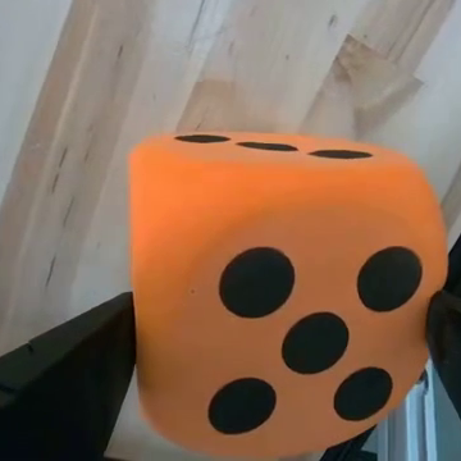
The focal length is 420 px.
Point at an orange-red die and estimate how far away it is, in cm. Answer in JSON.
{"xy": [290, 258], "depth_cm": 8.9}
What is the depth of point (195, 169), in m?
0.087
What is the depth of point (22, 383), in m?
0.061
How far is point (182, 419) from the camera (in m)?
0.097
